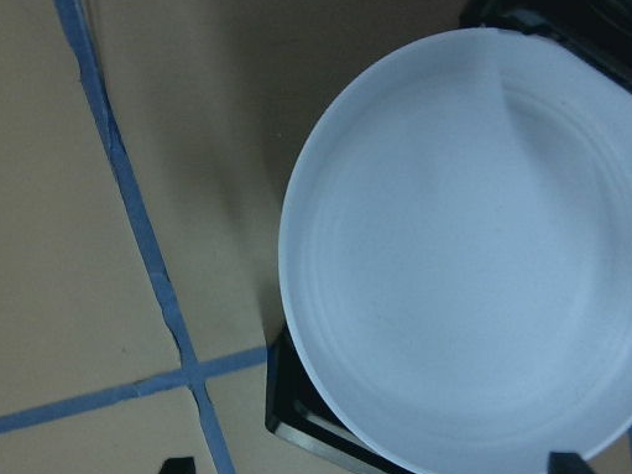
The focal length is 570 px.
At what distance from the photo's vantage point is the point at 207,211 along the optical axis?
11.46 inches

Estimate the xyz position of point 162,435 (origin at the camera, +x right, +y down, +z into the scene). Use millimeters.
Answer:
(-85, 109, 313)

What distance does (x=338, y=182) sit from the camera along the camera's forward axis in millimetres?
256

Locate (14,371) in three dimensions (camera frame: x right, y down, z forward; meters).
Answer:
(-0.159, 0.071, 0.300)

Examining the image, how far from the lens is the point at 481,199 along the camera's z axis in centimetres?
27.9

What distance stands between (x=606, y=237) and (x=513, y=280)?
0.050m

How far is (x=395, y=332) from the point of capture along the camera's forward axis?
276mm

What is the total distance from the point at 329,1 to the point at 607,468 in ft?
1.018

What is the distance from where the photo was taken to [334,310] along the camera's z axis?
0.850 feet

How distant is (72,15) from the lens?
27.0 centimetres

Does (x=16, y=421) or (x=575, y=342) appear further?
(x=16, y=421)

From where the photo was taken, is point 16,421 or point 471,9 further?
point 16,421

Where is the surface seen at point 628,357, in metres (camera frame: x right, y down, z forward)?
(0.151, 0.058, 0.272)

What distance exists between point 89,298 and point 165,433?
0.085 m

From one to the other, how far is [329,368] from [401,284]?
0.191ft

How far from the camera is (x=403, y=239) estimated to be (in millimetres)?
274

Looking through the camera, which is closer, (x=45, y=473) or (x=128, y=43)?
(x=128, y=43)

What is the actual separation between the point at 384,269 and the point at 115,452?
0.593ft

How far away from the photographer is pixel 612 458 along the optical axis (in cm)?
33.8

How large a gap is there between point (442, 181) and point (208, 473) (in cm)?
20.7

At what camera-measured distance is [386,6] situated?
278 millimetres
